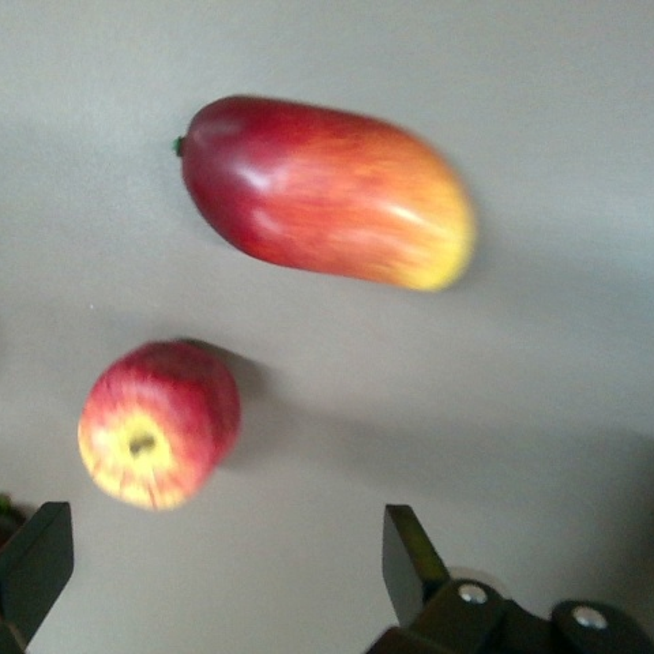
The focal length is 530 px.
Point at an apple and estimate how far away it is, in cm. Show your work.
Location: (161, 418)
Opposite edges: (106, 491), (209, 353)
Size in the image = √((209 - 106)² + (491 - 353)²) = 172 px
Physical size ≈ 7.6 cm
Depth = focal length · physical size / size in the image = 530 · 7.6 / 172 = 23.4 cm
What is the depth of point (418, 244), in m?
0.196
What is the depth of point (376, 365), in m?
0.256
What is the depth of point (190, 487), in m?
0.224
